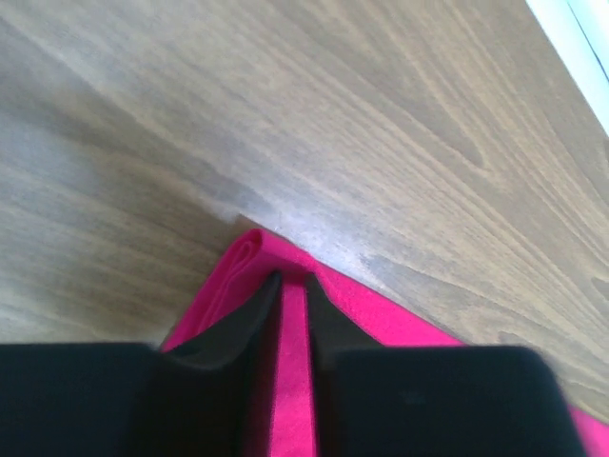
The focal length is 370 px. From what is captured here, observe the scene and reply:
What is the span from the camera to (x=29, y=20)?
10.4 centimetres

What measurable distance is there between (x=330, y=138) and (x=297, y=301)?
0.069 m

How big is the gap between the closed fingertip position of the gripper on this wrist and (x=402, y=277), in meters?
0.065

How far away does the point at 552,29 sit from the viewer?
18.9 centimetres

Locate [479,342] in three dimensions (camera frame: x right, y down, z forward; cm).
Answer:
(10.4, 6.6, 22.4)

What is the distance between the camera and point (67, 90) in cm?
11.1

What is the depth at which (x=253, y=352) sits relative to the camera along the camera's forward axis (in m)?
0.080

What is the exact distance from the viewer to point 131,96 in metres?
0.118

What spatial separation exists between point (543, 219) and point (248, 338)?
212 mm

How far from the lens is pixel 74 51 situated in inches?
4.31

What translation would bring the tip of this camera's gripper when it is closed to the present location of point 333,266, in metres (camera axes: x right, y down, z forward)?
(0.018, -0.002, 0.017)

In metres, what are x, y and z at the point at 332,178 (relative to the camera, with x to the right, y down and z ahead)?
(0.011, -0.023, 0.156)

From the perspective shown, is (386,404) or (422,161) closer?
(386,404)

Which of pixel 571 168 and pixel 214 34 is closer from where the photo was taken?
pixel 214 34

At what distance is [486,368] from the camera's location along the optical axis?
0.107ft

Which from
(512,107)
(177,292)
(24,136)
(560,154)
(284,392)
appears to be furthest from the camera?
(560,154)

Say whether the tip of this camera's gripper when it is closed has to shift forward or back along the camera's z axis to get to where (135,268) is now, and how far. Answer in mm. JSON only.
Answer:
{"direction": "back", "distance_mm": 18}

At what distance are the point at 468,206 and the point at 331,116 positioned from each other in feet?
0.302

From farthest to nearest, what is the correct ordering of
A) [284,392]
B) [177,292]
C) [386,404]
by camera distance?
[284,392] → [177,292] → [386,404]

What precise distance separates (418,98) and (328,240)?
0.244ft

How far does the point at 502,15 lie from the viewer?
0.172 meters

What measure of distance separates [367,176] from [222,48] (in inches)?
3.02

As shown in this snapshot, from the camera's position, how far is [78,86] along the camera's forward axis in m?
0.112

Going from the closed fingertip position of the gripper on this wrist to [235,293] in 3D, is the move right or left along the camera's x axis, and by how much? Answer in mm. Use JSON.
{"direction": "left", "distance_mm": 21}

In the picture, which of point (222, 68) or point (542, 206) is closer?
point (222, 68)

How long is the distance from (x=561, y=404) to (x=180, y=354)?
6.3 cm

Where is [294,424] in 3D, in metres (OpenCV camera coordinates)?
(-0.006, 0.090, 0.176)
